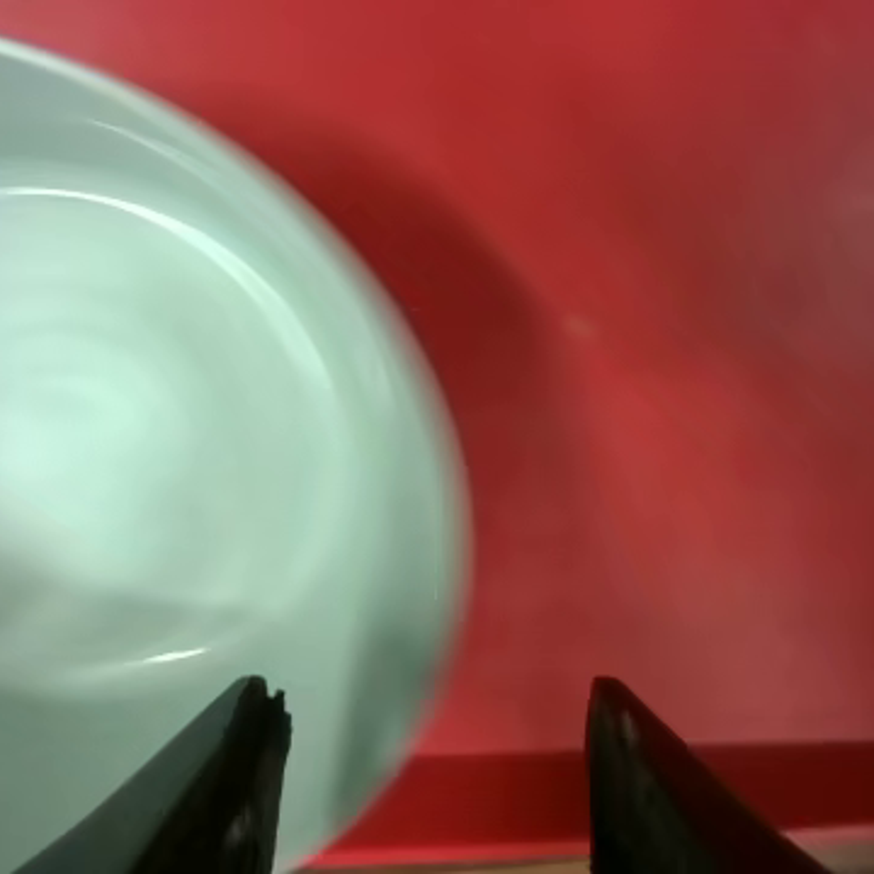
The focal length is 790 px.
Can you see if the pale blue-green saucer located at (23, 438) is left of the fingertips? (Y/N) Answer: Y
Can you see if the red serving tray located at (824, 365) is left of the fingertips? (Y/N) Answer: N
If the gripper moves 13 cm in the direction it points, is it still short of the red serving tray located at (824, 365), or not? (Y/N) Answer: N
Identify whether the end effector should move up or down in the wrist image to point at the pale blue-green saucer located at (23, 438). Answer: Shift up, then it points at the pale blue-green saucer located at (23, 438).
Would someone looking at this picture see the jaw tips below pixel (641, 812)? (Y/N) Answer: N.
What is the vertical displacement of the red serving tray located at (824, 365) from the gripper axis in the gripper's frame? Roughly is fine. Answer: Around 2 cm up, I think.
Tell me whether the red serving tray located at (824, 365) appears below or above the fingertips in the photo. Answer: The red serving tray located at (824, 365) appears above the fingertips in the photo.
